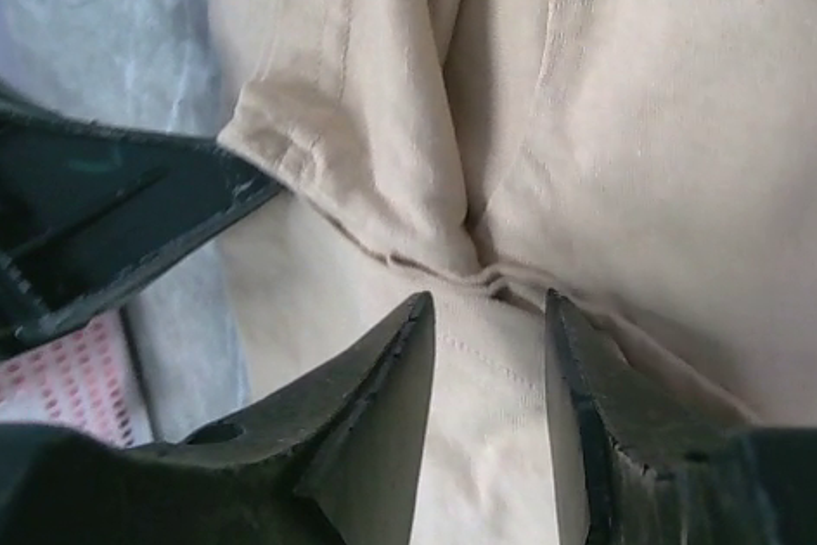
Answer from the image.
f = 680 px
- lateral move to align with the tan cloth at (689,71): Right by 3.3 cm.
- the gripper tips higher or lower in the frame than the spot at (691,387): Higher.
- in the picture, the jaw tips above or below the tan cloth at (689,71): Below.
